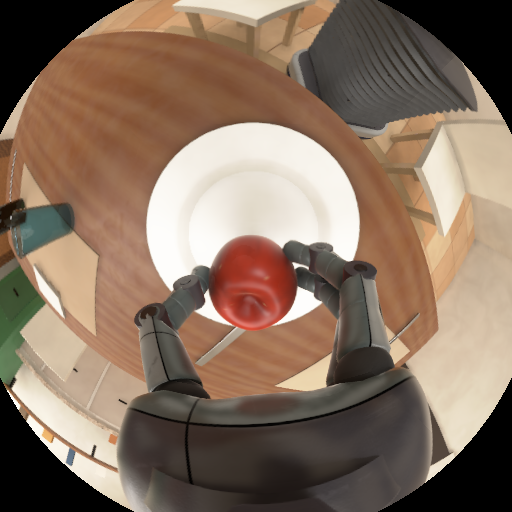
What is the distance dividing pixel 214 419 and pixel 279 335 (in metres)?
0.28

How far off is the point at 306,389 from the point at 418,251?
0.49 m

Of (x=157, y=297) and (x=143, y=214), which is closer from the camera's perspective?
(x=143, y=214)

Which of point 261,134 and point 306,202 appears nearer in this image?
point 261,134

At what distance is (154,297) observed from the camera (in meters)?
0.24

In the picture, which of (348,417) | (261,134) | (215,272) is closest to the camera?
(348,417)

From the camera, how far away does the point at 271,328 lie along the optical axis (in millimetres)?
269

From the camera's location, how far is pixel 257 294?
102 mm

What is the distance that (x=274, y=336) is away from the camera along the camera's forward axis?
0.28m

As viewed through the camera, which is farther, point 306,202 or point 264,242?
point 306,202

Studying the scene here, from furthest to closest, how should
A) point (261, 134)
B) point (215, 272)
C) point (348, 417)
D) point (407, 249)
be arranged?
1. point (407, 249)
2. point (261, 134)
3. point (215, 272)
4. point (348, 417)

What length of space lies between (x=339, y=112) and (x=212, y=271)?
0.73 m

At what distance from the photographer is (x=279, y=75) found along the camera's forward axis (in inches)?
4.66

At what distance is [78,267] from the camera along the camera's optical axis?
0.21 metres

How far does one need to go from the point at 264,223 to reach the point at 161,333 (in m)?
0.16

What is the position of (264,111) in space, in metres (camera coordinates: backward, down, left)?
(-0.141, -0.160, -0.009)

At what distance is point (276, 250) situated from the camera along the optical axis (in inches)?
4.37

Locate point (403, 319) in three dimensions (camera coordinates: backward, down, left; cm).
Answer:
(-30.0, 16.3, -37.8)

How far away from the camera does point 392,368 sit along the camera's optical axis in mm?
26

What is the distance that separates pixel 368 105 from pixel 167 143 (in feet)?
1.95

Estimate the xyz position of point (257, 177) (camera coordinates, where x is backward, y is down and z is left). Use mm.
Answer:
(-170, -84, -2)

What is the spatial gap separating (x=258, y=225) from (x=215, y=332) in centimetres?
19.9

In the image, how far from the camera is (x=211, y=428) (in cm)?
1.9
